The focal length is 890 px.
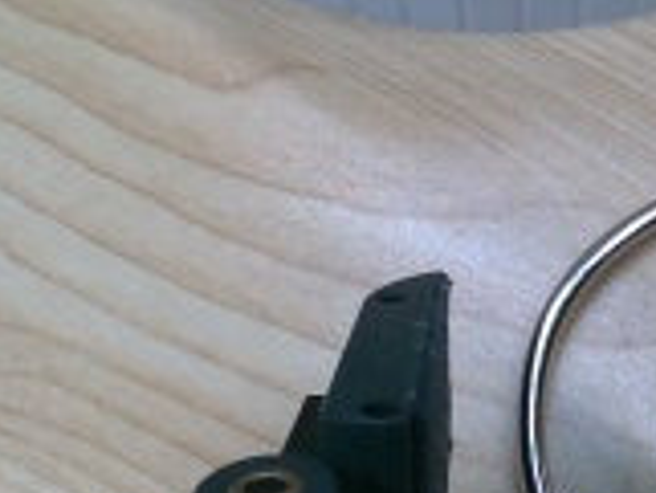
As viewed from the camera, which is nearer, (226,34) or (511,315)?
(511,315)

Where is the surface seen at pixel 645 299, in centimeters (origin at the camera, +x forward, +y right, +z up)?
(12.6, 4.7, -0.8)

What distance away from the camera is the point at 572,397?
121 millimetres

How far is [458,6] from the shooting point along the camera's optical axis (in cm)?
15.6

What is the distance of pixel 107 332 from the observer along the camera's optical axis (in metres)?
0.143

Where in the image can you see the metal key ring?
[535, 389]

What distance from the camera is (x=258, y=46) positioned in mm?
168

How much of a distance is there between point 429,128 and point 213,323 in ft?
0.158

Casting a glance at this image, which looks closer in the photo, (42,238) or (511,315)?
(511,315)

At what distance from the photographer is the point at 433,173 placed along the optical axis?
146mm

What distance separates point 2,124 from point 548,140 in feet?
0.313

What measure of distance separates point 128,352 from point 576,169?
0.075 m

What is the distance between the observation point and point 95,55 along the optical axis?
175mm

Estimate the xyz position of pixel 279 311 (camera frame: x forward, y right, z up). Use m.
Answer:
(0.139, -0.007, -0.010)

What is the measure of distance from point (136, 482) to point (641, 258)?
81 millimetres

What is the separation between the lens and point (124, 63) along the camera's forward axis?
0.565 feet

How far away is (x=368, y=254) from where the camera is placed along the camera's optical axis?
14.1 cm

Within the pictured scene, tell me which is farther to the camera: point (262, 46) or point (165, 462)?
point (262, 46)
